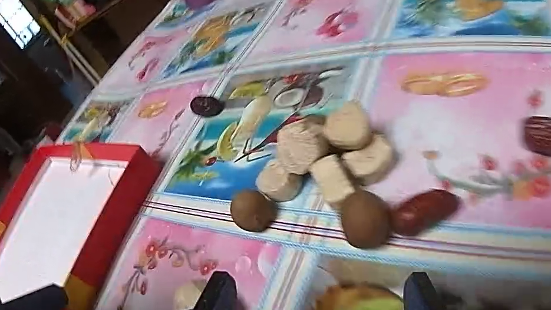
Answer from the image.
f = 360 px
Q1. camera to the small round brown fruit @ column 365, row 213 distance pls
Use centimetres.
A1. ~15.4 centimetres

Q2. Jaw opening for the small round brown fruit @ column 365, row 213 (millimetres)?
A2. ~22 millimetres

